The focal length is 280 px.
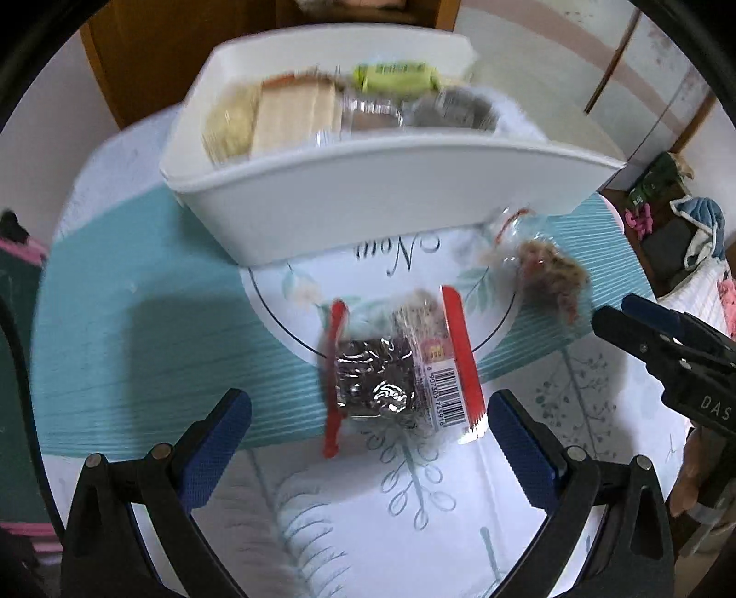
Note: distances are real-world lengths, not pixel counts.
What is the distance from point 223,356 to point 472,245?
17.6 cm

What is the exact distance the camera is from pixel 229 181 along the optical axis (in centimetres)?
9.8

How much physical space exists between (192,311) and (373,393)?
12.1 centimetres

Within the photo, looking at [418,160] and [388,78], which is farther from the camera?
[388,78]

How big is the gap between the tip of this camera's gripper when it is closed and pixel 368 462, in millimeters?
43

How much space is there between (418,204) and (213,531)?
0.748 ft

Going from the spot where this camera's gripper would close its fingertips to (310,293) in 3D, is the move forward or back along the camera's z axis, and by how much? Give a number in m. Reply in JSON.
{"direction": "forward", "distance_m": 0.033}

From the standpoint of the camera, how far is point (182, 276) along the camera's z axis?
0.532 ft

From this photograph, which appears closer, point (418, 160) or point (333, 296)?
point (418, 160)

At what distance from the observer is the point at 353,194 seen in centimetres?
13.4

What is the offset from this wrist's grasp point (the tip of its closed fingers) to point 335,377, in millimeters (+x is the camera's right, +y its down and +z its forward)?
(-14, -3, 5)

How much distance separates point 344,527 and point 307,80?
0.892ft

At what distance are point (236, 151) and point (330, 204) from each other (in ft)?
0.273

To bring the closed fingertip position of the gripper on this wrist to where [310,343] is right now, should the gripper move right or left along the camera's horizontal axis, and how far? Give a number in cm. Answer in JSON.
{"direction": "left", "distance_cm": 3.0}

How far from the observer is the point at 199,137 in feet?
0.378

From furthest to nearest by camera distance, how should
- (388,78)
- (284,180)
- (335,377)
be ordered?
(388,78)
(335,377)
(284,180)

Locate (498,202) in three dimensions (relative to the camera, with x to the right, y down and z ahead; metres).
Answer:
(0.094, -0.077, 0.173)

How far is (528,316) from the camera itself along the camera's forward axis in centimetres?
16.9

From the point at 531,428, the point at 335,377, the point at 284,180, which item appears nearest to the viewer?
the point at 531,428

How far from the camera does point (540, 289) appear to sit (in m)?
0.163

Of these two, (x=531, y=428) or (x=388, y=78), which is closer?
(x=531, y=428)

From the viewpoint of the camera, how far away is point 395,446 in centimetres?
13.7

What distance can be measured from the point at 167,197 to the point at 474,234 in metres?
0.255

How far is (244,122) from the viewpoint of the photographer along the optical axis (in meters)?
0.142

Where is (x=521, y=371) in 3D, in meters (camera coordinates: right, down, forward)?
(0.097, 0.037, 0.155)

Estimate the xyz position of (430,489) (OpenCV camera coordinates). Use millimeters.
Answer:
(35, 96, 129)

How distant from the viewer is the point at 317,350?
0.152 metres
